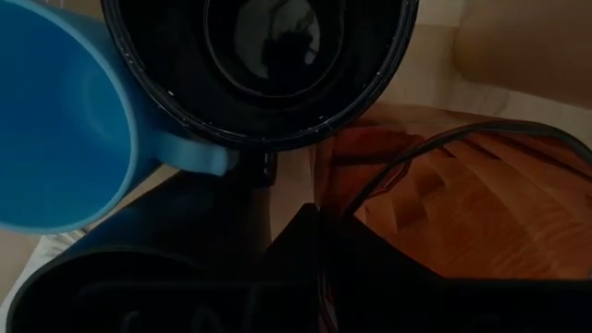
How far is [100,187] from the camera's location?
0.14 m

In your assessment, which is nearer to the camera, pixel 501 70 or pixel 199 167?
pixel 199 167

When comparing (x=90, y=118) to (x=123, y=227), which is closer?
(x=123, y=227)

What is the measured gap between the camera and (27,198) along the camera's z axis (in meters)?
0.12

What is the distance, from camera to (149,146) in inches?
4.45

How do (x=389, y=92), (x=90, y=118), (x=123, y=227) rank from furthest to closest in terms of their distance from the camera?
(x=389, y=92), (x=90, y=118), (x=123, y=227)

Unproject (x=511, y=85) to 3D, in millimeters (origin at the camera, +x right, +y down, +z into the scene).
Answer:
(125, -49, 173)

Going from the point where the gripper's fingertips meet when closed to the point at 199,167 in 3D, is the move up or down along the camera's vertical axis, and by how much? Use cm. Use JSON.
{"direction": "up", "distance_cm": 2.0}

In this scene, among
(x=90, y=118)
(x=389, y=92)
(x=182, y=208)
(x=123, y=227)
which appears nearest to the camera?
(x=123, y=227)

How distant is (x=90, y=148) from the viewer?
6.39 inches

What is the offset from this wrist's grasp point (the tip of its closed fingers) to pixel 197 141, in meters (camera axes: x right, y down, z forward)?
(-0.048, -0.030, 0.005)

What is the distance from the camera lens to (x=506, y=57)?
0.17 m

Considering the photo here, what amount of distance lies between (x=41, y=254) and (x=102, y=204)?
0.20 metres

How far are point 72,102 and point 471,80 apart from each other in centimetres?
26.4

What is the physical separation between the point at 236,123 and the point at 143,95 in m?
0.03

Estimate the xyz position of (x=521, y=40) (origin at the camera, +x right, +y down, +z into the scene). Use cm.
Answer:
(11.4, -6.6, 15.1)

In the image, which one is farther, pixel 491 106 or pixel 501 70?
pixel 491 106

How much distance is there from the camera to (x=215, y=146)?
116 millimetres

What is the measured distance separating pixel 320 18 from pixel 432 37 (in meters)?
0.10

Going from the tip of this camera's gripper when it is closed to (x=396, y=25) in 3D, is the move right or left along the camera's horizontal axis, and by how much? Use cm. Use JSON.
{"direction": "right", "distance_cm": 2.2}

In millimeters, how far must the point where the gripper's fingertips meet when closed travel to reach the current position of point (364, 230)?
29

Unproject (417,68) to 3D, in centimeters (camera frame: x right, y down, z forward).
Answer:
(9.3, -7.8, 23.1)

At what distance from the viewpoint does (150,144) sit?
11.4cm

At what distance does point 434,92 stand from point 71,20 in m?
0.23

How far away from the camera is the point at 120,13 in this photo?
89 millimetres

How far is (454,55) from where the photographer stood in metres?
0.22

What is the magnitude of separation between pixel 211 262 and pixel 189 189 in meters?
0.05
